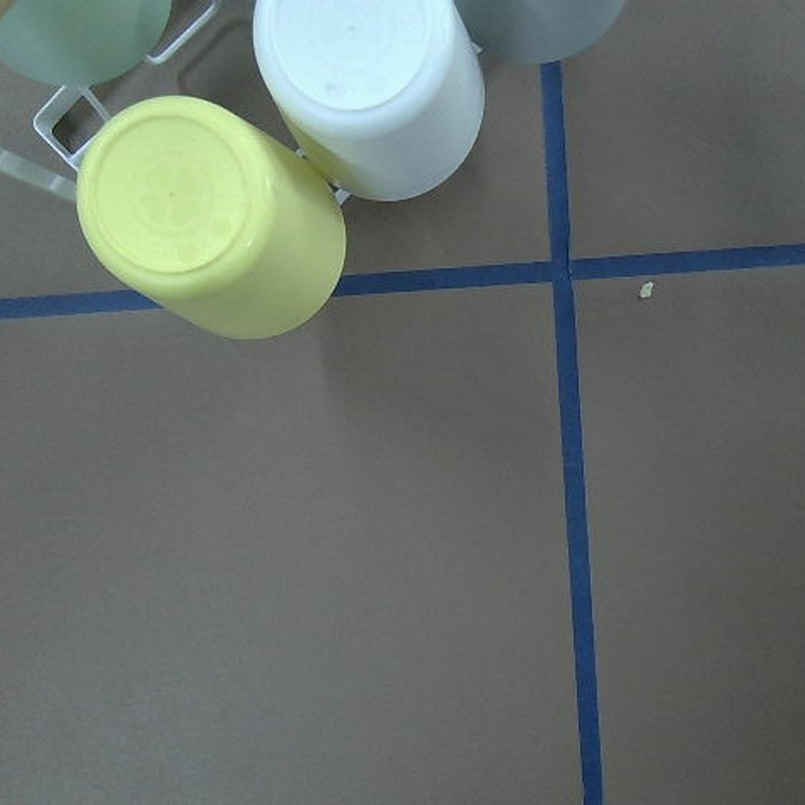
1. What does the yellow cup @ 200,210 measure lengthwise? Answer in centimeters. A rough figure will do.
Roughly 10 cm.
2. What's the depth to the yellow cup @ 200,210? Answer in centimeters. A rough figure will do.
The yellow cup @ 200,210 sits about 22 cm away.
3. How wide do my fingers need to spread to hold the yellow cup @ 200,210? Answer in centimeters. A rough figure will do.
Roughly 6 cm.
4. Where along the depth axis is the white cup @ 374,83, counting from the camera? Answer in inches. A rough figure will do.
9 in, roughly.
